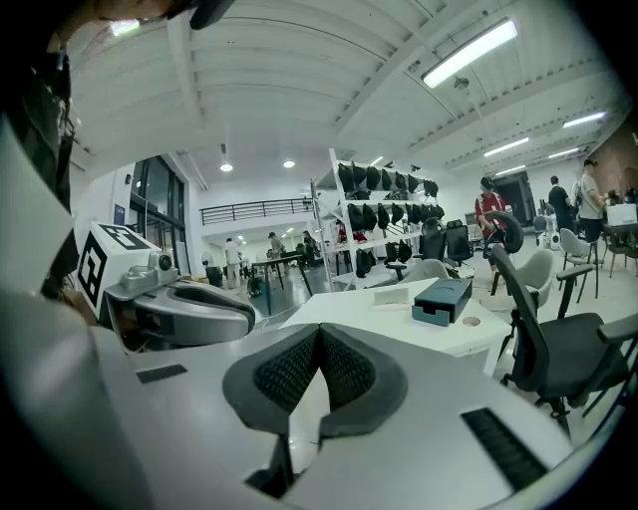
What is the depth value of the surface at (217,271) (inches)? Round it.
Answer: ~224 in.
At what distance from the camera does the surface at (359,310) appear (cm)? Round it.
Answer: ~66 cm.
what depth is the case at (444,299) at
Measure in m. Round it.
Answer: ~0.41 m.
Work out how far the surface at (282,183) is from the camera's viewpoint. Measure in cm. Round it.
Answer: ~703 cm.
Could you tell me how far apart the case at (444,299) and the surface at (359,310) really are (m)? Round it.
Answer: ~0.36 m.
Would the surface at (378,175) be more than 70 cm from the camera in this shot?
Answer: Yep.
